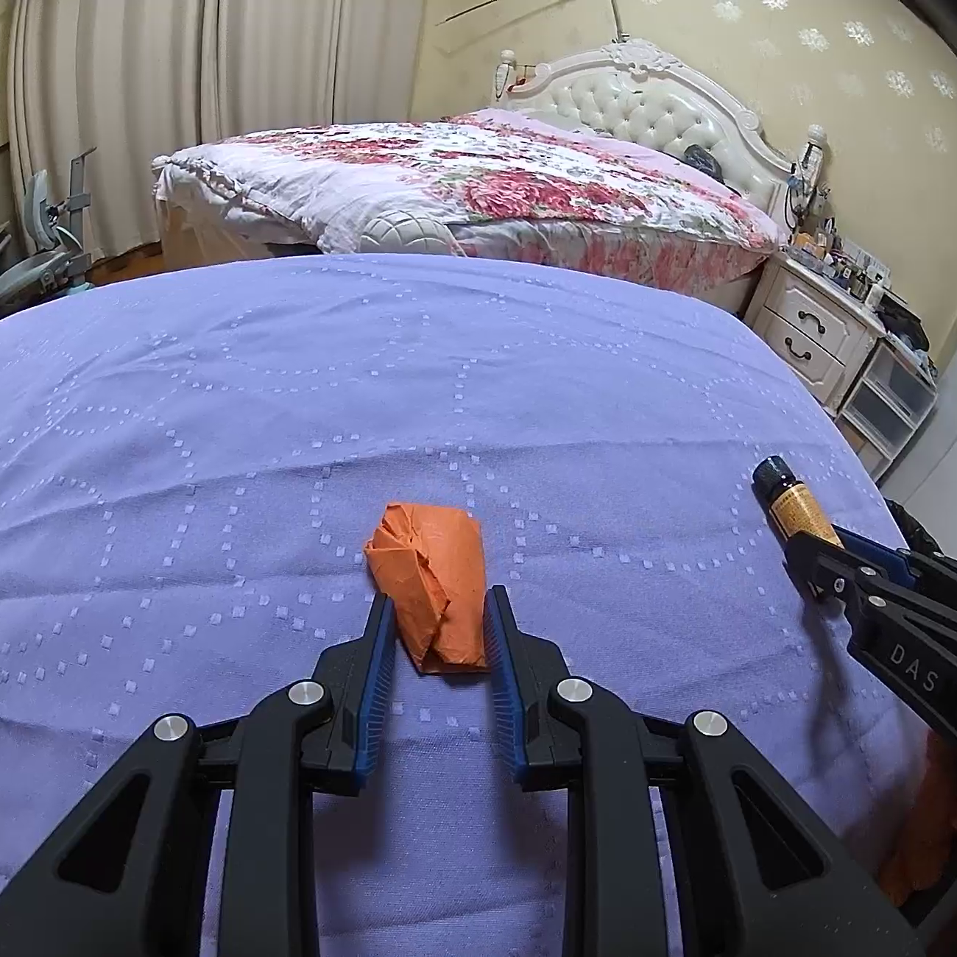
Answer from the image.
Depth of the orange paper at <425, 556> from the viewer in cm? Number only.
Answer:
12.5
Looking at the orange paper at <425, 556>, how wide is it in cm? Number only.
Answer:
3.0
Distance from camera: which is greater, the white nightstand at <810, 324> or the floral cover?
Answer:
white nightstand
